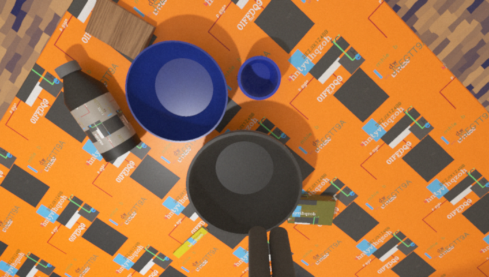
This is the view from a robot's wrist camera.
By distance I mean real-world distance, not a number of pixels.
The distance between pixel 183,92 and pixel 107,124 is 11.1 centimeters.
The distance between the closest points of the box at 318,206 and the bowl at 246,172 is 1.8 centimeters.
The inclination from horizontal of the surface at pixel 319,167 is 0 deg.
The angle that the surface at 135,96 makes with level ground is 71 deg.
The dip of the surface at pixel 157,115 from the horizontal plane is 56 deg.
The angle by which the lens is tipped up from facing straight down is 19 deg.
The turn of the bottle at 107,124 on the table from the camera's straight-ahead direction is 29 deg.
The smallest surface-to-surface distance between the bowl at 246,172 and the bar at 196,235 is 6.4 centimeters.
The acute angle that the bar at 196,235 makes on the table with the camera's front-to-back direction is 42 deg.
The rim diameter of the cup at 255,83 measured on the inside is 5.0 centimeters.
